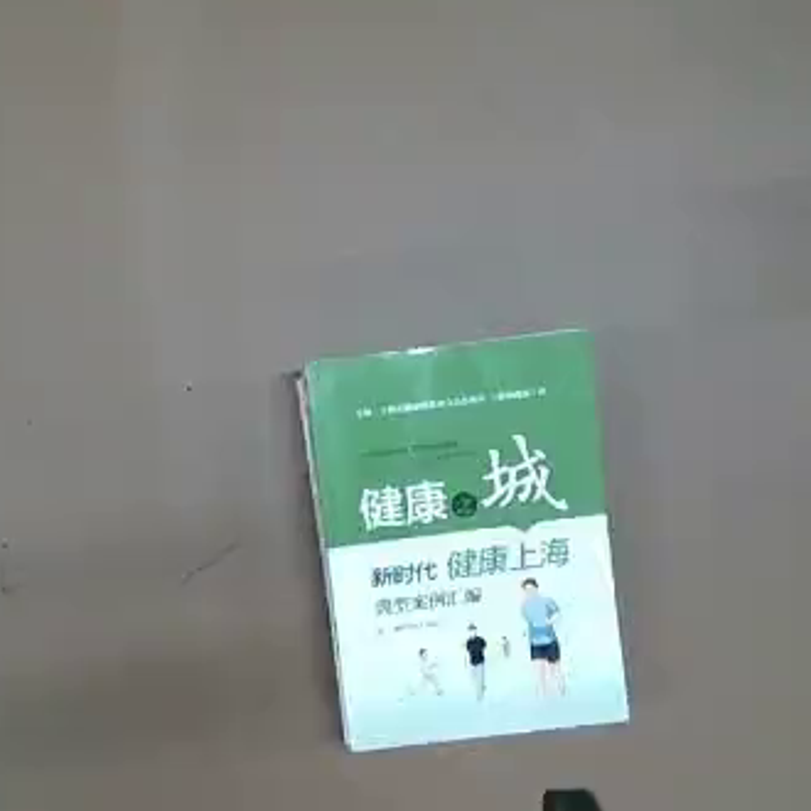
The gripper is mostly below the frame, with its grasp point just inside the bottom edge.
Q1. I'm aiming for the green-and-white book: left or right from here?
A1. right

